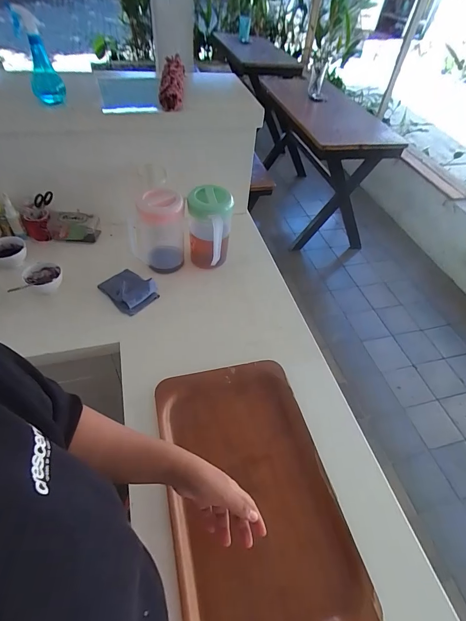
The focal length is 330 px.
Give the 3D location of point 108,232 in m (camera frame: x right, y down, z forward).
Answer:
(-0.436, -0.273, 1.173)

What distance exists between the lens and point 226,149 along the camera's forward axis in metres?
1.070

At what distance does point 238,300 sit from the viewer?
3.247ft

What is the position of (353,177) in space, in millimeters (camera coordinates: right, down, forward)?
(860, -950, 2382)

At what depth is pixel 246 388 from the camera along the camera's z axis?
0.766 metres

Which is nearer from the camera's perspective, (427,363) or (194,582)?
(194,582)

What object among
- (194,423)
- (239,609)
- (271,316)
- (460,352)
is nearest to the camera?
(239,609)

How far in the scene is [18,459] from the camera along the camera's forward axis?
0.770 feet

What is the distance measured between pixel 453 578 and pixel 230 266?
1.439m

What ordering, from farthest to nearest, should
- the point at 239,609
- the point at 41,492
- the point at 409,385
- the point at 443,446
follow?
the point at 409,385 > the point at 443,446 > the point at 239,609 > the point at 41,492

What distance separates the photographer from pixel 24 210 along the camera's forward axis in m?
1.010

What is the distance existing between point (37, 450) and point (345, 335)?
198.0 cm

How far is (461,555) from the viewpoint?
1307mm

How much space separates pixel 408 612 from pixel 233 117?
1.188 meters

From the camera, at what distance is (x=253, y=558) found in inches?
23.12

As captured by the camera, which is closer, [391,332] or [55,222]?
[55,222]

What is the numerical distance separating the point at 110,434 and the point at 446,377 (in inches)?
79.62

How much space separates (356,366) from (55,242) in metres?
1.601

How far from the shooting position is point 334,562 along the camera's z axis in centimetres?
56.9

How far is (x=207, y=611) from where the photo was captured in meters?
0.531

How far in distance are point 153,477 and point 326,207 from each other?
2.622 meters

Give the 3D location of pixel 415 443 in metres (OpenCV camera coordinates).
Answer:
(0.860, 0.626, 1.577)

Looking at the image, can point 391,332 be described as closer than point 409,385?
No
